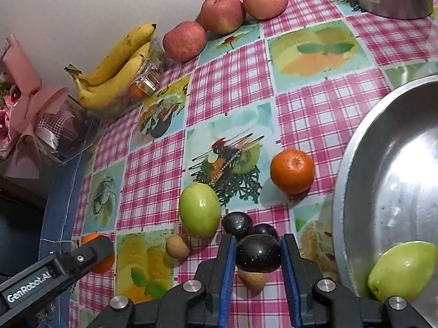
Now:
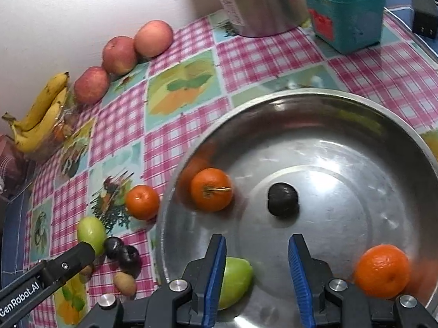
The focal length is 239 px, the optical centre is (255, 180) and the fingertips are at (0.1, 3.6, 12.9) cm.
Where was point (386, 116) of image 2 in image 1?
out of view
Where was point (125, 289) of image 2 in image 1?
[256, 279]
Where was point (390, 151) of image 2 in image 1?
out of view
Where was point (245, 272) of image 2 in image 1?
[435, 258]
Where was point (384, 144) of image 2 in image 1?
out of view
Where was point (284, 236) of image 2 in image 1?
out of view
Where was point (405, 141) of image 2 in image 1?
out of view
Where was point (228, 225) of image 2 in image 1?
[404, 205]
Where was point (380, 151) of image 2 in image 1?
out of view
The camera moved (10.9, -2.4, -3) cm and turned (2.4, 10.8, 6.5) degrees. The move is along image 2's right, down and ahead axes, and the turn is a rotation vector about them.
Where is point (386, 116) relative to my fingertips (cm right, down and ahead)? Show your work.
In image 1: out of view, so can't triangulate
Estimated depth ≈ 16.3 cm
Right of the camera ≈ 10.4 cm
Down from the camera ≈ -5.1 cm
Offset = (right, down, depth) − fingertips = (10.4, -5.1, 16.3) − (0.1, 3.6, 12.9) = (10.3, -8.7, 3.4) cm
Would the fingertips close on that exact spot? no
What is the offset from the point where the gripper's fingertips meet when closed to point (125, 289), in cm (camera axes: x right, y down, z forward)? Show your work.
In image 1: (256, 279)
Lens distortion: too large to triangulate
Estimated depth ≈ 19.4 cm
Right of the camera ≈ -12.9 cm
Down from the camera ≈ 10.9 cm
Offset = (right, down, depth) − fingertips = (-12.9, 10.9, 19.4) − (0.1, 3.6, 12.9) = (-13.0, 7.3, 6.5) cm
Would the fingertips close on that exact spot? no
